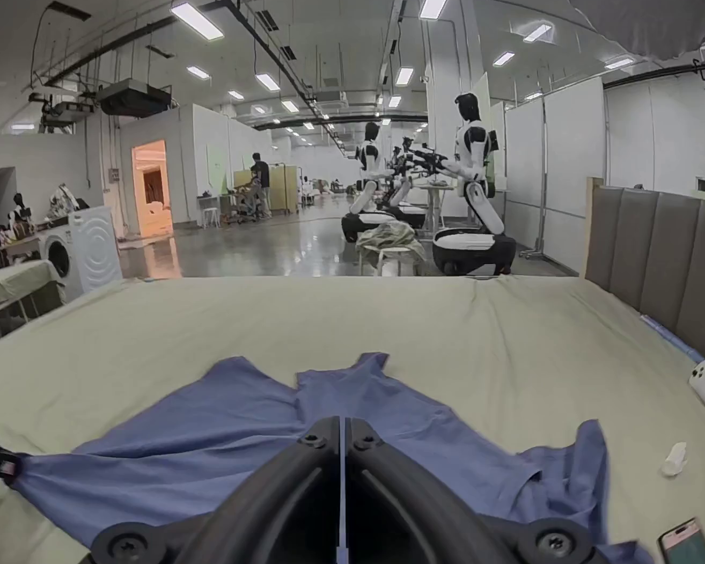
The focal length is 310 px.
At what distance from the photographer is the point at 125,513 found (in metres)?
0.201

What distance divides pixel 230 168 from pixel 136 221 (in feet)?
7.634

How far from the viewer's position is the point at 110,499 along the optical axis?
209 millimetres

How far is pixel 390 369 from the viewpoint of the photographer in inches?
19.74

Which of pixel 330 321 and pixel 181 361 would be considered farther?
pixel 330 321

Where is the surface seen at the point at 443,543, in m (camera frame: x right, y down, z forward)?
(0.020, 0.053, 0.046)

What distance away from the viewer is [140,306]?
78.2 cm

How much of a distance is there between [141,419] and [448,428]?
0.432 meters

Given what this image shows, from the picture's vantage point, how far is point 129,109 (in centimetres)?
440.2

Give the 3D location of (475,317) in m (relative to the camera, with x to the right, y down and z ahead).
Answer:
(0.289, 0.083, 0.680)

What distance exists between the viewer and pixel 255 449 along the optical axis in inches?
12.76

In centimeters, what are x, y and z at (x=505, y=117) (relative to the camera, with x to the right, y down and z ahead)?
(199.6, -214.6, 330.3)

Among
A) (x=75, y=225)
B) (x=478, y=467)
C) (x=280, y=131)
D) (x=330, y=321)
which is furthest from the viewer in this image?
(x=280, y=131)

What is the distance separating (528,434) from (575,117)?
2.952m

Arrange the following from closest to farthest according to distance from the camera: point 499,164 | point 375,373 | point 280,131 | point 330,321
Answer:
1. point 375,373
2. point 330,321
3. point 499,164
4. point 280,131

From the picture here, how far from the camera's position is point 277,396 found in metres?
0.424

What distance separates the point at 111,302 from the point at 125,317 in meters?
0.201

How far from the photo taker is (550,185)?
8.593 feet

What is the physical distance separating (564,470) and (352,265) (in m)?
2.593

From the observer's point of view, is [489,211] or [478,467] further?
[489,211]

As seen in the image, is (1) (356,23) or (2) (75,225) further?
(1) (356,23)

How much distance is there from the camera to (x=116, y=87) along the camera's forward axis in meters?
3.730

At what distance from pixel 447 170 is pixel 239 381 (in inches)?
87.54
